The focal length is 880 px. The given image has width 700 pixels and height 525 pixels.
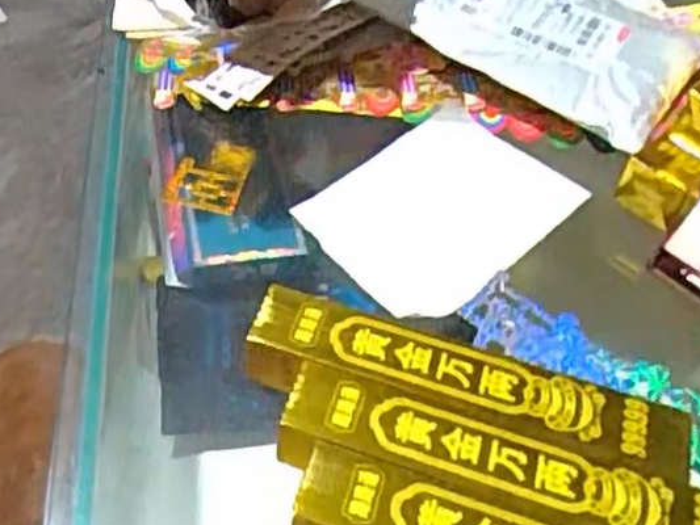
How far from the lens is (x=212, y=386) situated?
0.751 m

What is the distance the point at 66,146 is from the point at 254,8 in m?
1.351

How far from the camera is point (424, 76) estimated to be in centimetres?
72.7

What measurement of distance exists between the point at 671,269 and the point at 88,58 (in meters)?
1.787

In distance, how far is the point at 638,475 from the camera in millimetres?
474

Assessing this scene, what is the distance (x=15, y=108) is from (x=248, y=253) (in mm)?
1556

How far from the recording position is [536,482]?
1.536ft

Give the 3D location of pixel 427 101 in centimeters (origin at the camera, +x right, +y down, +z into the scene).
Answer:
(6.0, -12.8, 70.7)

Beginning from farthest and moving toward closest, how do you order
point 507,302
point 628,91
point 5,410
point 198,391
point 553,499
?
point 5,410 → point 198,391 → point 628,91 → point 507,302 → point 553,499

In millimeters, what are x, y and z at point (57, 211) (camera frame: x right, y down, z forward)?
(-622, -105, 1817)

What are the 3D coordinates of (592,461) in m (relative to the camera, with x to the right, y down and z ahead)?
(0.118, 0.097, 0.480)

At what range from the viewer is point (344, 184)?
25.38 inches

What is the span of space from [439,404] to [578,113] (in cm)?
28.5

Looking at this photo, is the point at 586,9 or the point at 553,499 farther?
the point at 586,9

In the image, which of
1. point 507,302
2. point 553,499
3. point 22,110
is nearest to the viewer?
point 553,499

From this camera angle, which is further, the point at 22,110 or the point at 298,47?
the point at 22,110

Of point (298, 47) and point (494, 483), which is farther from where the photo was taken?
point (298, 47)

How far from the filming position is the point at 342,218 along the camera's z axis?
63.7 cm

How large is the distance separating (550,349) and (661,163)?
15.6cm

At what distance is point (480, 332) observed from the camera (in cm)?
57.7

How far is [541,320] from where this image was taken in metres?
0.586

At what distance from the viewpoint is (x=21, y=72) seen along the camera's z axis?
2124 mm

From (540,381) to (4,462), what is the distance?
3.093 feet
